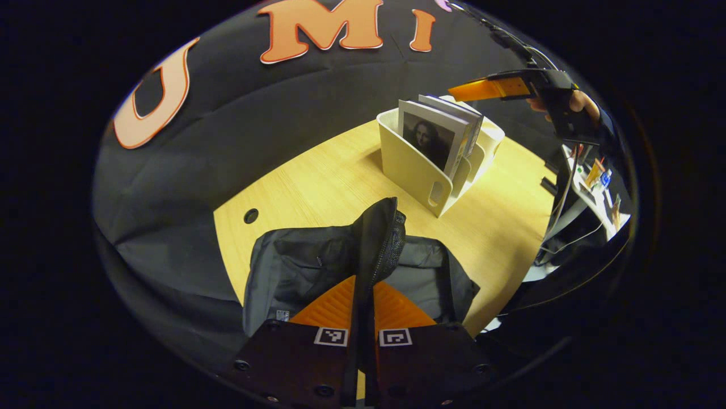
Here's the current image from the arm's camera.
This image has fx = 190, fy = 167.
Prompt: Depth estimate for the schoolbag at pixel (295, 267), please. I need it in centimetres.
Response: Approximately 32.5 centimetres.

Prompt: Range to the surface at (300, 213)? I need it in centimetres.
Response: Approximately 48.3 centimetres.

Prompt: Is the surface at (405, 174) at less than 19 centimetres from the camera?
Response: Nope.

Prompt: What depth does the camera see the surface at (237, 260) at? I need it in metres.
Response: Approximately 0.415 metres.

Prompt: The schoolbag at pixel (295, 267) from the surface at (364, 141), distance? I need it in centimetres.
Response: Approximately 54.3 centimetres.

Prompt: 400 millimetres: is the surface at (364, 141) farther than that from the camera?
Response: Yep.

